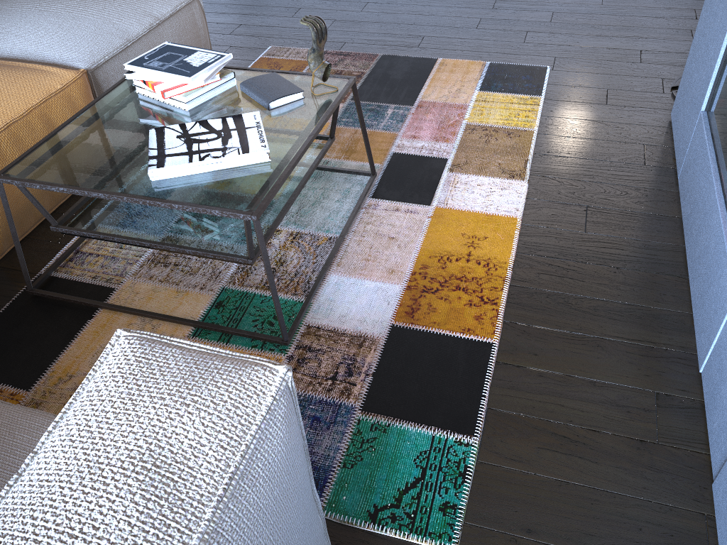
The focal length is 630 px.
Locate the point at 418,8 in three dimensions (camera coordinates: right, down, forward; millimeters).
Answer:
(312, -1521, 3575)

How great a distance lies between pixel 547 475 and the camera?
1374mm

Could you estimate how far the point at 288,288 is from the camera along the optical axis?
186cm

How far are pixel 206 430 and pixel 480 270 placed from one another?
4.19 feet

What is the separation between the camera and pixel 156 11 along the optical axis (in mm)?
2701

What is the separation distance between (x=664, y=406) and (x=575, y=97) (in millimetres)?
1608

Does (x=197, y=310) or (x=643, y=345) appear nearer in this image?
(x=643, y=345)

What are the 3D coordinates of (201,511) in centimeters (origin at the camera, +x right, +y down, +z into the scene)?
(-17, 25, 67)

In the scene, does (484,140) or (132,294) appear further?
(484,140)

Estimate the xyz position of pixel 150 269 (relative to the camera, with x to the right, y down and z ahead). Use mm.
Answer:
(-660, -23, 1953)

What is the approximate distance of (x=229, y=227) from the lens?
178 cm

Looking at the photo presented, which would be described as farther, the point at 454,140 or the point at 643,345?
the point at 454,140

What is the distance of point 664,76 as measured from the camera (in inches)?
110

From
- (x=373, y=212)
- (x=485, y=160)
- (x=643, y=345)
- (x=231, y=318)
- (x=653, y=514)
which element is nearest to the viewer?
(x=653, y=514)

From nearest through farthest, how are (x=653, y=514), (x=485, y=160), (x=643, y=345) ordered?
(x=653, y=514)
(x=643, y=345)
(x=485, y=160)

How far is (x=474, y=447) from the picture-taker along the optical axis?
4.68 feet

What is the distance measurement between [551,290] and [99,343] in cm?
128

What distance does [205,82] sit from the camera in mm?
1851

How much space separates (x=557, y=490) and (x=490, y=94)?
6.11ft

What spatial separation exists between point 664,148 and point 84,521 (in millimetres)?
2321

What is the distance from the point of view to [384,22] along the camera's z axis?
345cm

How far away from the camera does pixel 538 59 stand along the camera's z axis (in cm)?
298

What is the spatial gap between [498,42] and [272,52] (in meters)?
1.14
